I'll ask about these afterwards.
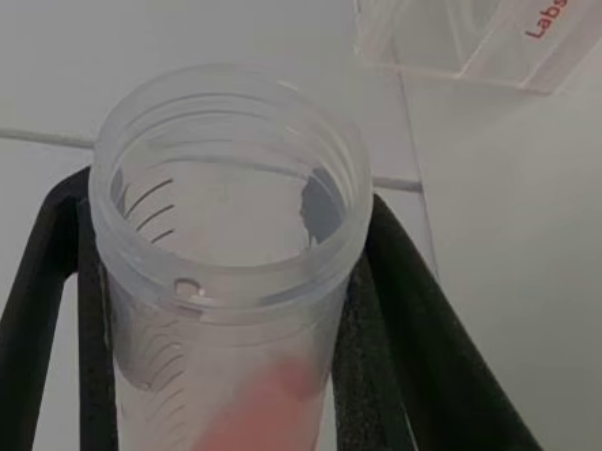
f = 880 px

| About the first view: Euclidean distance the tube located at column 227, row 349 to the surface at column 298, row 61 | 354 mm |
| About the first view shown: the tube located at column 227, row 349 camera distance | 106 mm |
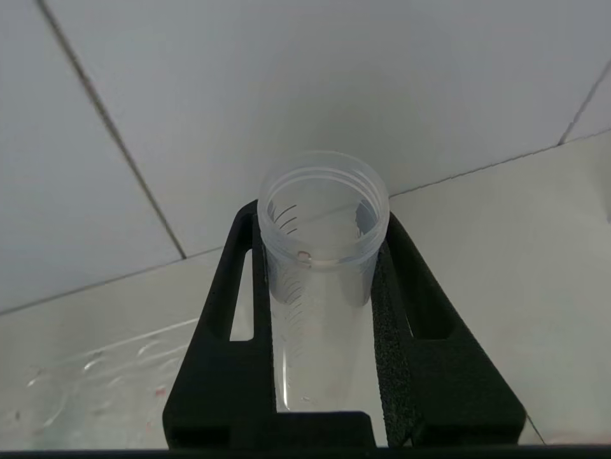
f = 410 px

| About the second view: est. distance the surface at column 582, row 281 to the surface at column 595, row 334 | 46 mm |
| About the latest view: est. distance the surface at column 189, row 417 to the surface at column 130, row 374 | 302 mm |
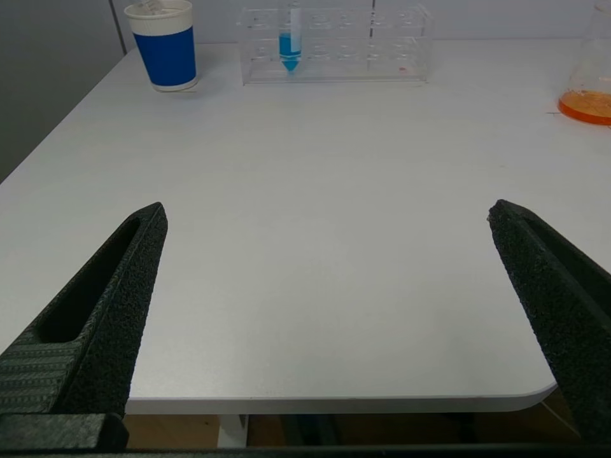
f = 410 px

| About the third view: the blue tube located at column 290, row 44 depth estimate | 521 mm |
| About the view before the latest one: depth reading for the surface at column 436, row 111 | 338 mm |
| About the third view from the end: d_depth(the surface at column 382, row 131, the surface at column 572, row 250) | 108 mm |
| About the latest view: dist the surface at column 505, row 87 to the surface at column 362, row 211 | 310 mm |
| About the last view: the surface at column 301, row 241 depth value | 310 mm |
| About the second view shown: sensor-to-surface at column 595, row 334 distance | 338 mm |
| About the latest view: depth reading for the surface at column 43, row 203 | 351 mm |
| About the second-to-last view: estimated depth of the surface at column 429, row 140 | 367 mm |
